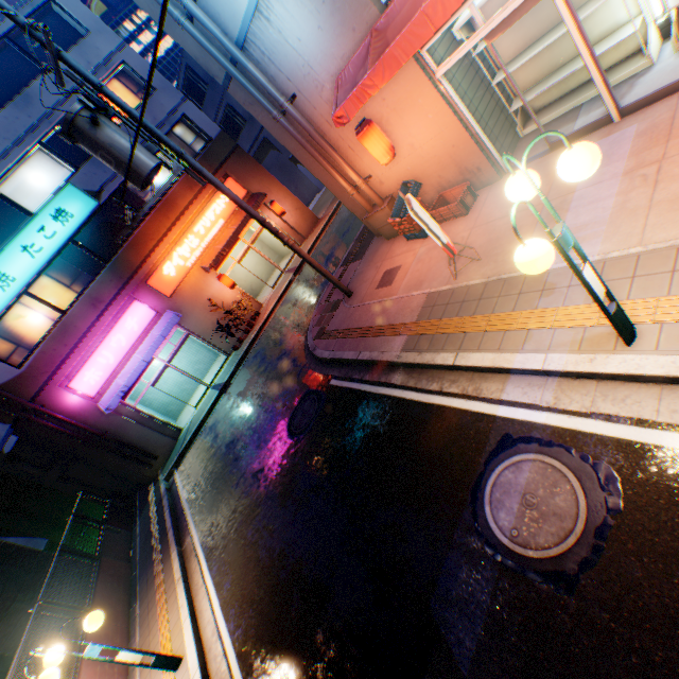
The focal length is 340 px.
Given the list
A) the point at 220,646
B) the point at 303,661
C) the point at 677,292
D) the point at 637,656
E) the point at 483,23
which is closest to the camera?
the point at 637,656

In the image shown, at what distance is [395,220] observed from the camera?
8.70m

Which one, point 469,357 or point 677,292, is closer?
point 677,292

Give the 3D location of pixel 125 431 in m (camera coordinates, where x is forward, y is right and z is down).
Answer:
(15.19, -9.56, 4.11)

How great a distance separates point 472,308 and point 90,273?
1659cm

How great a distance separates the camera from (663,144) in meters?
4.65

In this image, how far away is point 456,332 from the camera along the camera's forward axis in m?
5.69

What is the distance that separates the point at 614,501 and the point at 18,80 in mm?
22908

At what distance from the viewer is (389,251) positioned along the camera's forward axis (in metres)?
9.71

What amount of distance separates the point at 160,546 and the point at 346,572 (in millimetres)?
8311

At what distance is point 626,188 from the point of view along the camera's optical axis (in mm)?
4715

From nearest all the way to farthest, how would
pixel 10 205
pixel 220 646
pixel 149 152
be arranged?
pixel 220 646
pixel 149 152
pixel 10 205

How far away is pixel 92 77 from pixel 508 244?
29.1ft

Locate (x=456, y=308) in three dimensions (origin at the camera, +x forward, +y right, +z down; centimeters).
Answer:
(605, 209, -56)

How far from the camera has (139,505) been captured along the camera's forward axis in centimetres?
1502

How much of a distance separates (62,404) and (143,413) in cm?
305

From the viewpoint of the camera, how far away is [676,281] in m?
3.57

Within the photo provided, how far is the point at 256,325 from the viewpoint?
17469mm

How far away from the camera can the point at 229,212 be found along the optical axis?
17828mm

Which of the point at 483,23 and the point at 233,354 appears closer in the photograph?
the point at 483,23

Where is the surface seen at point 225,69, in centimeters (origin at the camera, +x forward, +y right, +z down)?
(773, -260, -615)

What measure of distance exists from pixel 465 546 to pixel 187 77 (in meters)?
30.5
